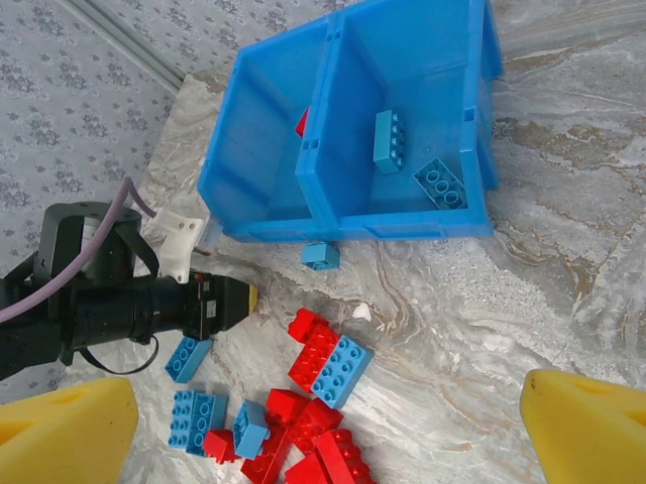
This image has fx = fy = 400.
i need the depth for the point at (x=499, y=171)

About 38.8 centimeters

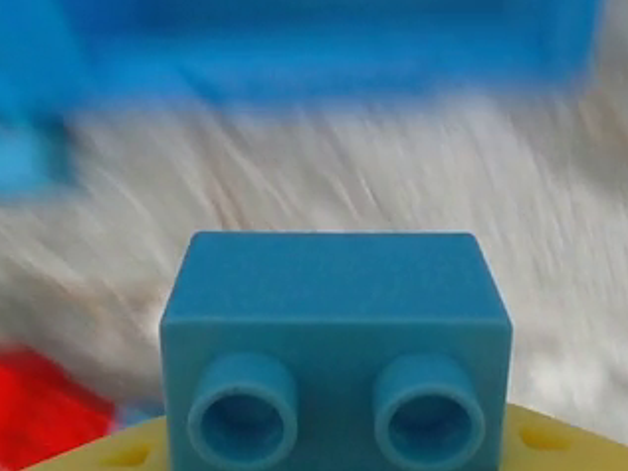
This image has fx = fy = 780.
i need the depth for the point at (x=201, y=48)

About 21.9 centimeters

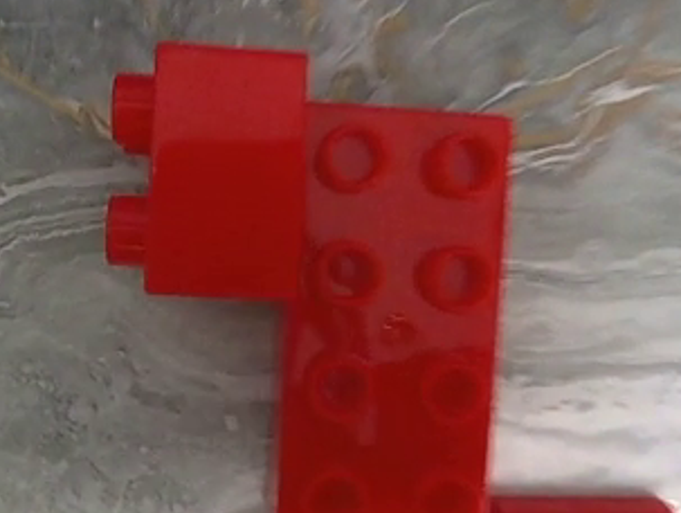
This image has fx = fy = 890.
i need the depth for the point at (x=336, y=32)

About 14.4 centimeters

